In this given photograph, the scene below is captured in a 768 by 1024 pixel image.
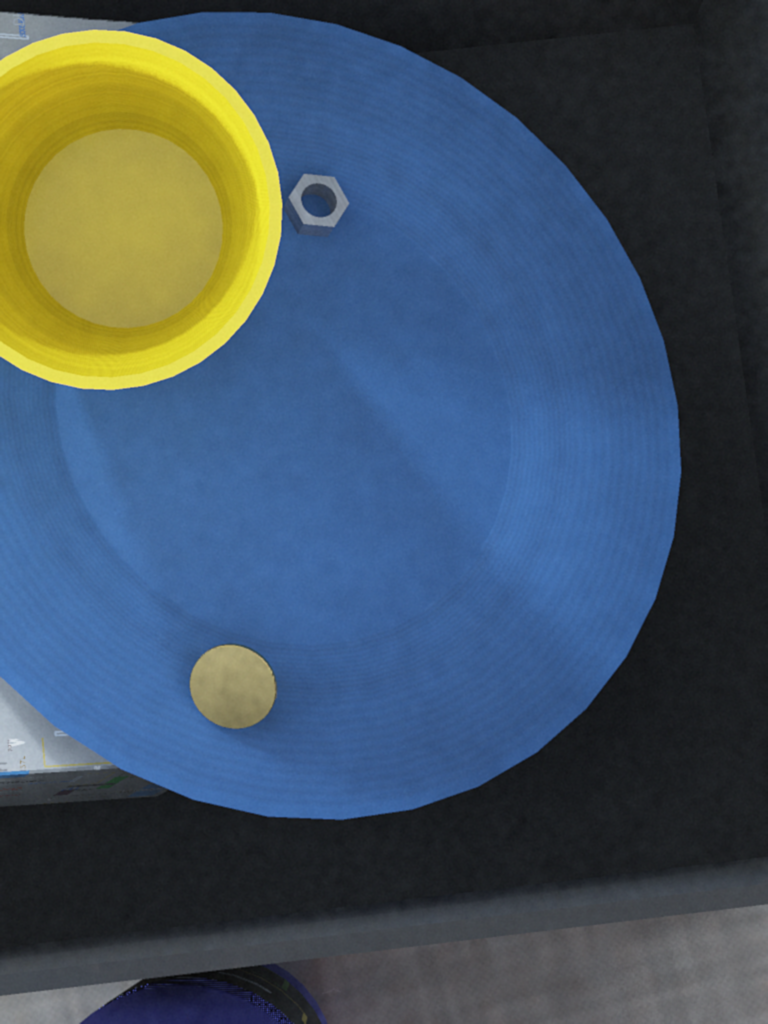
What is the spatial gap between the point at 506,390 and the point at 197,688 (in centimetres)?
14.3

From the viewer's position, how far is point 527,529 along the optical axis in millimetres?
657

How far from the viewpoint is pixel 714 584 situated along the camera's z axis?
0.745 m

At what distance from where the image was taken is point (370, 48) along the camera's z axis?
67.3 centimetres

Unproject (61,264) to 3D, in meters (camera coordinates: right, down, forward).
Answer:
(-0.090, -0.069, 0.616)

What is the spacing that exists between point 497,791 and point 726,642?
0.304 feet

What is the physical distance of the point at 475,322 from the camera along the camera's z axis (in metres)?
0.673

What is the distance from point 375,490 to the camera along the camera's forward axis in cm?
64.6

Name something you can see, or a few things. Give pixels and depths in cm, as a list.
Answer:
- cup [127, 210]: 61.6 cm
- coin [233, 686]: 59.6 cm

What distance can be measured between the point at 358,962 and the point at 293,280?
0.757 feet

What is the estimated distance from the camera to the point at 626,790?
0.734 metres

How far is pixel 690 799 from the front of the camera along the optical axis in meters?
0.734

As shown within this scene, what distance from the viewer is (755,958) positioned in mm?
730

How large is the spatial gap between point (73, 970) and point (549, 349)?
258 millimetres

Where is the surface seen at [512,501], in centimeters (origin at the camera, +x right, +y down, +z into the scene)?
(3.9, -0.3, 66.0)

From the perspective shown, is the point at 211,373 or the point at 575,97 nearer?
the point at 211,373

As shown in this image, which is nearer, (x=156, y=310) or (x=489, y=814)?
(x=156, y=310)
